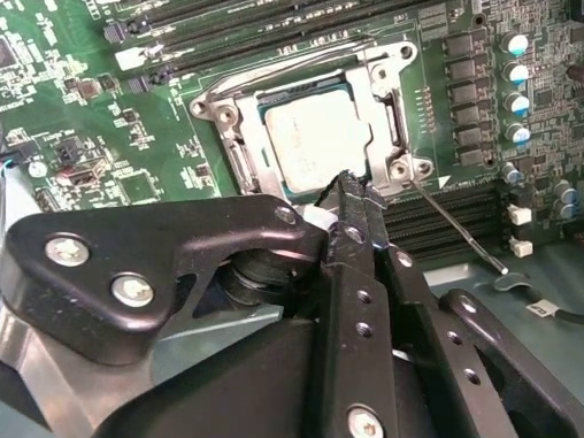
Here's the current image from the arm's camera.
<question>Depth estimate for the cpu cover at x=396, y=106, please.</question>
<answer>Maybe 20.3 centimetres.</answer>
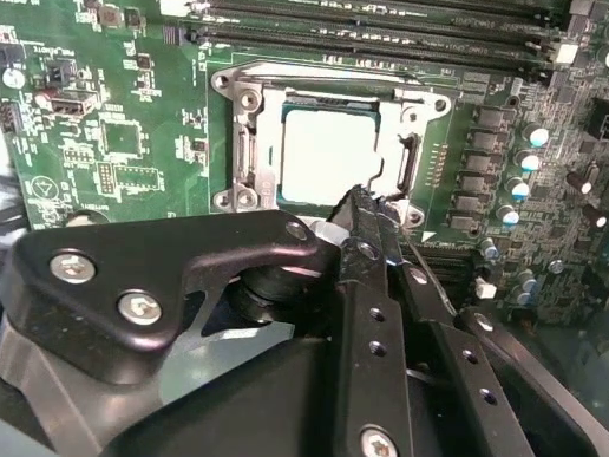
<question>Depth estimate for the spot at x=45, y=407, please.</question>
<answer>Maybe 6.8 centimetres.</answer>
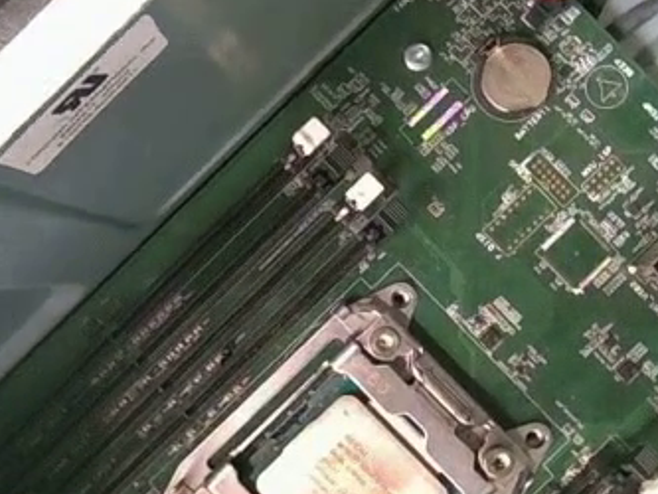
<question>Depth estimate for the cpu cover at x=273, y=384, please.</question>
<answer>Maybe 22.4 centimetres.</answer>
